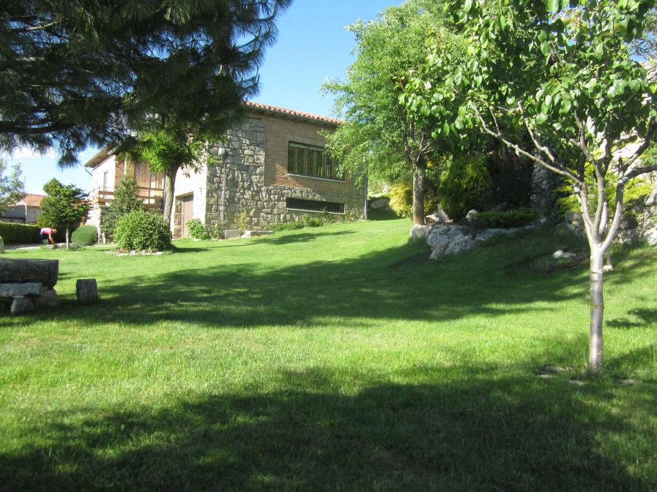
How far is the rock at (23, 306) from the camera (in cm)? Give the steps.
Edges: (10, 306), (34, 306)
True size ≈ 31.5 cm
Apparent size = 34 − 10 = 24 px
Focal length ≈ 510 px
Depth = focal length × true size / apparent size = 510 × 31.5 / 24 = 669.4 cm
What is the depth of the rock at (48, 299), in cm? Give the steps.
Edges: (34, 300), (58, 300)
True size ≈ 35.1 cm
Apparent size = 58 − 34 = 24 px
Depth = focal length × true size / apparent size = 510 × 35.1 / 24 = 745.9 cm
